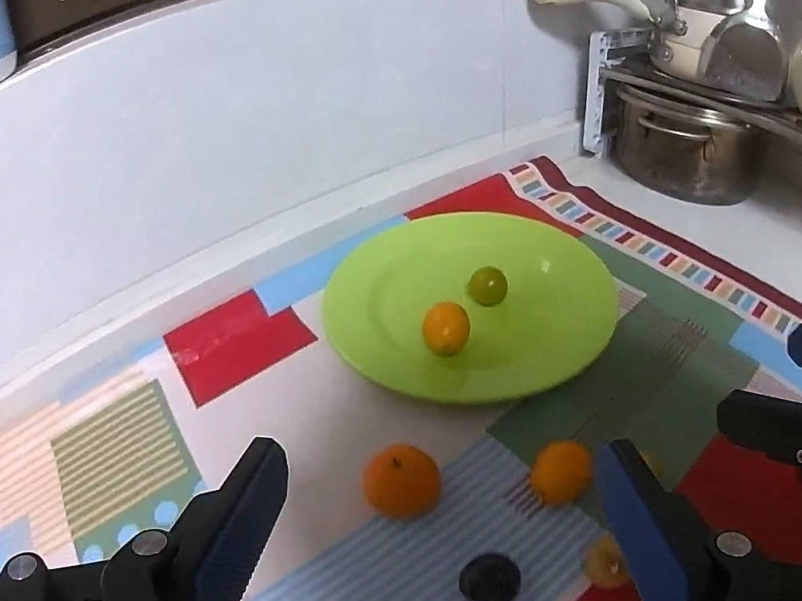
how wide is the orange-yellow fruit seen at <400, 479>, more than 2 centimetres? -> Yes
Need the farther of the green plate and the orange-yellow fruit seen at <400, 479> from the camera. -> The green plate
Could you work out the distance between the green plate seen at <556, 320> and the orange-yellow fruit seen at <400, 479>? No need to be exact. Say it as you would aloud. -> Seventeen centimetres
